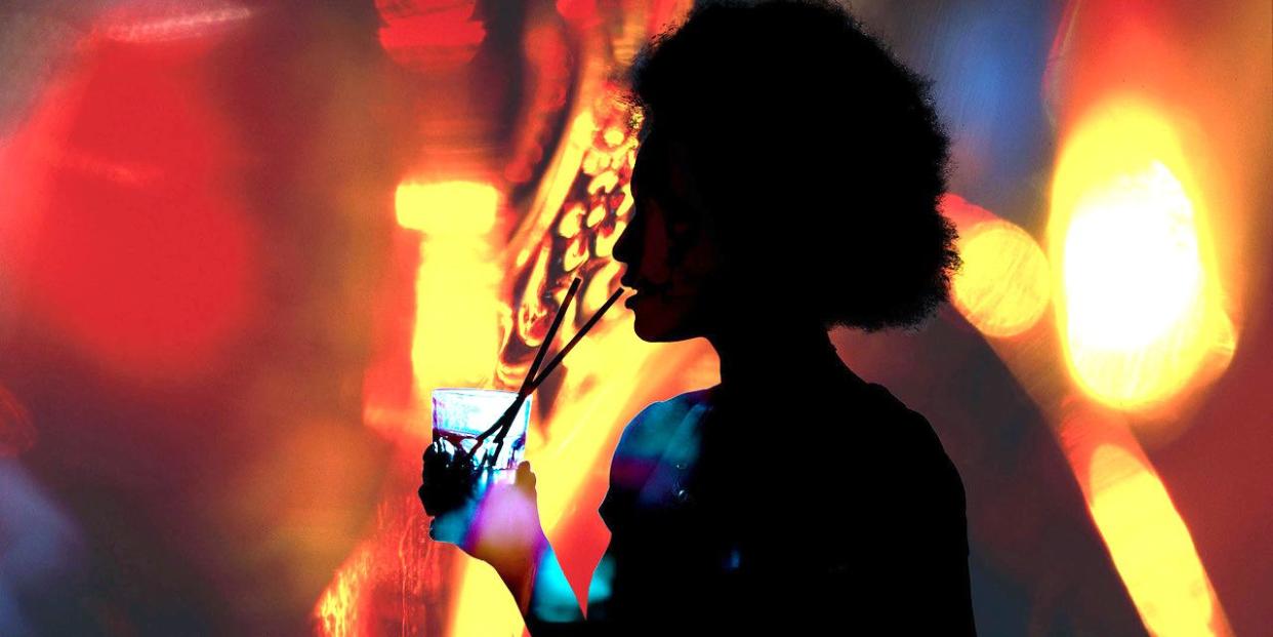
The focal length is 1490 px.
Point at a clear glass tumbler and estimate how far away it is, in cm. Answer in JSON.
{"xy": [478, 420], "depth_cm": 127.8}
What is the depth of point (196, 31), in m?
1.891
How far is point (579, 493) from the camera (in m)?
1.908
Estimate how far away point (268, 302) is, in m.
1.905
